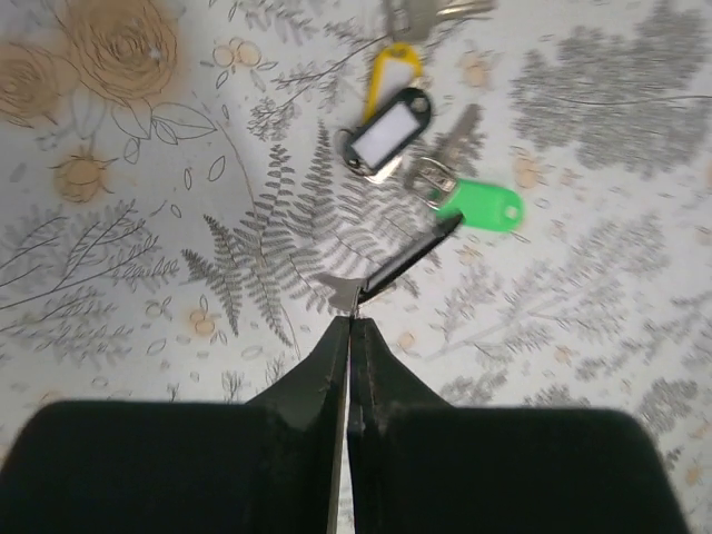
Verify: pixel 155,148 has smaller depth from the camera than pixel 435,250. Answer: yes
What's the depth to pixel 128,336? Use mm. Just the number. Answer: 202
From the camera, how far is pixel 109,259? Use mm. Just the number. Answer: 190
Straight-line distance, pixel 128,336 to pixel 109,259? Use mm. Just the number. Answer: 38
